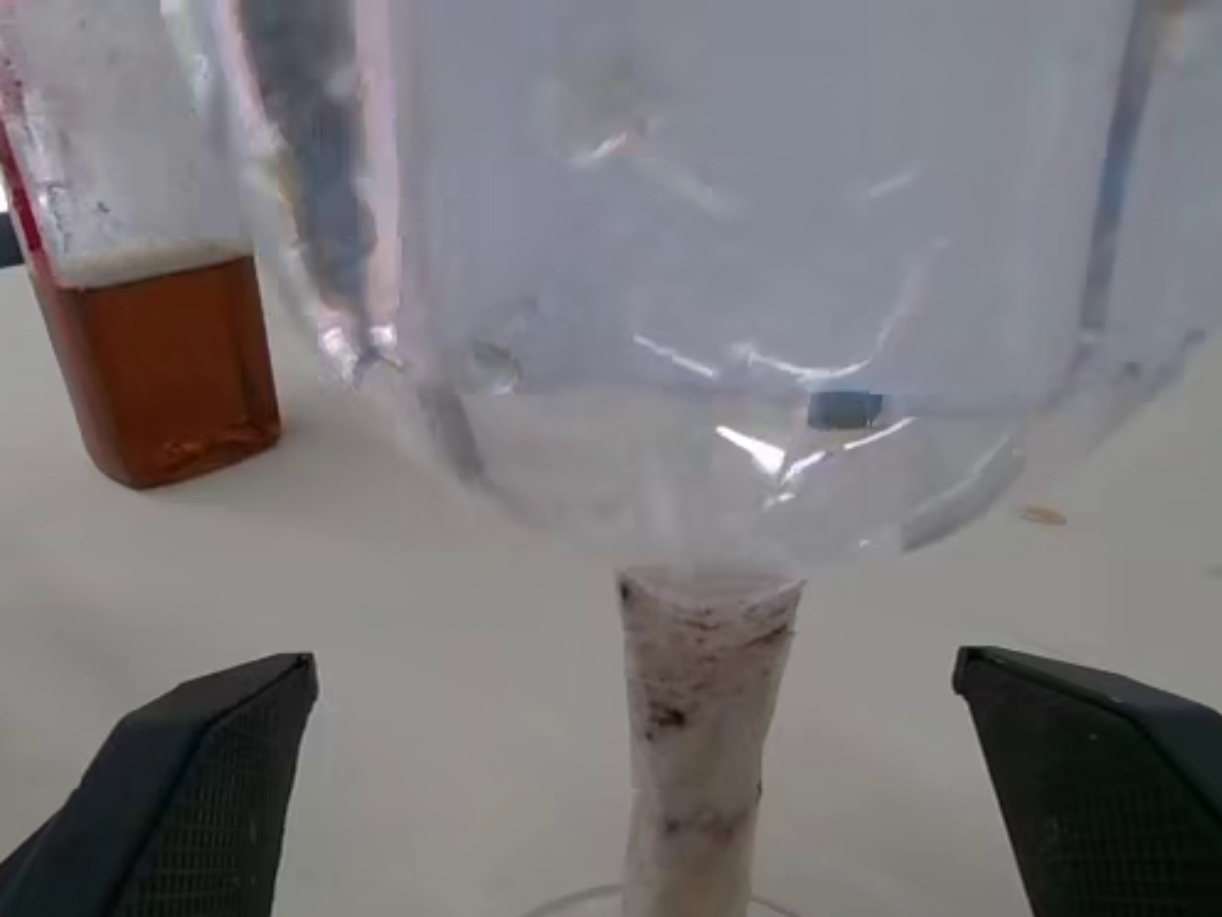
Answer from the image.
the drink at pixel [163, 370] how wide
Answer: 5.7 centimetres.
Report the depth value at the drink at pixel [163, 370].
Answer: 28.2 centimetres.
